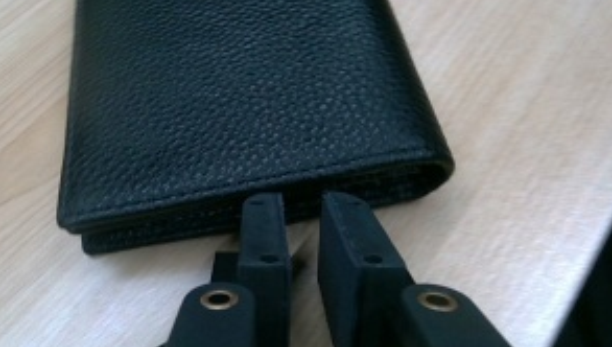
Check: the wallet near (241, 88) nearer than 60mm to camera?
no

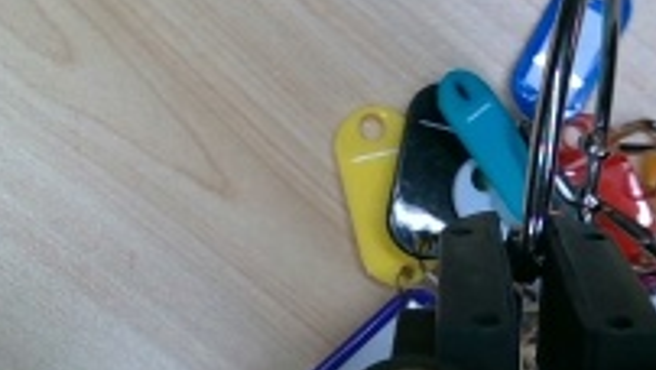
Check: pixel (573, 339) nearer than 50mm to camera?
no

